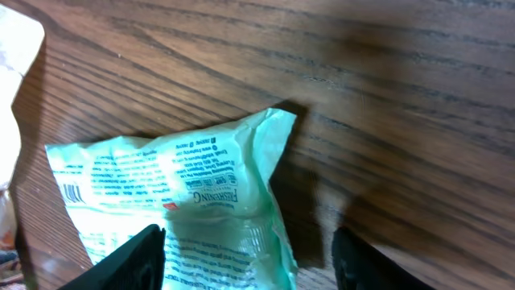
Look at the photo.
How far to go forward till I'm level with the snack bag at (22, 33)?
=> about 7.0 cm
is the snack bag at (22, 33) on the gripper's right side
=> no
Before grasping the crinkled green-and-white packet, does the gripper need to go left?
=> yes
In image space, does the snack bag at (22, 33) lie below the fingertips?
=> no
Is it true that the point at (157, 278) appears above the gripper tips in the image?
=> no
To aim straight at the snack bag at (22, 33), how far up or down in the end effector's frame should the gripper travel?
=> up: 6.7 cm
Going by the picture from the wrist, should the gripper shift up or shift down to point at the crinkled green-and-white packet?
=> up
